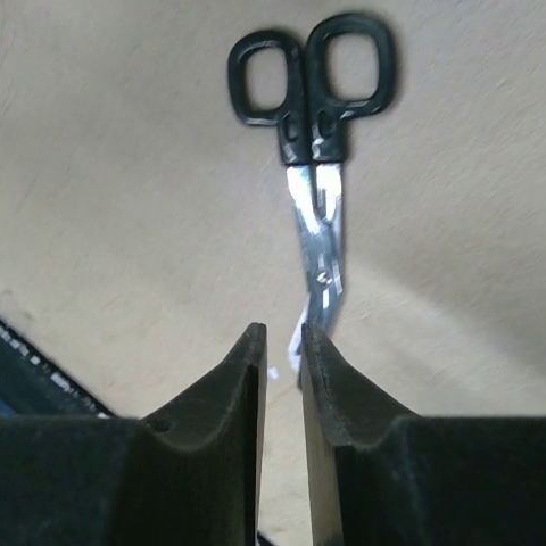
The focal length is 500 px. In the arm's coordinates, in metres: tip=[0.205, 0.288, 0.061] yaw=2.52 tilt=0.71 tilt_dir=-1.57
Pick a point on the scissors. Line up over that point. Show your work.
Scissors: at (311, 116)
Going straight down, the gripper lands at: (344, 281)
Error right in the picture ≈ -0.013 m
Error up in the picture ≈ 0.061 m
Picture right, in the arm's axes = (cos(yaw), sin(yaw)) = (cos(2.52), sin(2.52)) = (-0.813, 0.582)
Picture up, in the arm's axes = (-sin(yaw), cos(yaw)) = (-0.582, -0.813)
Move = error right × picture right + error up × picture up = -0.013 × (-0.813, 0.582) + 0.061 × (-0.582, -0.813) = (-0.025, -0.057) m
Goal = tip + move = (0.205, 0.288) + (-0.025, -0.057) = (0.180, 0.231) m
Distance to move = √((-0.025)² + (-0.057)²) = 0.062 m
Lined up already (within 0.02 m)? 0.062 ≥ 0.02, so no
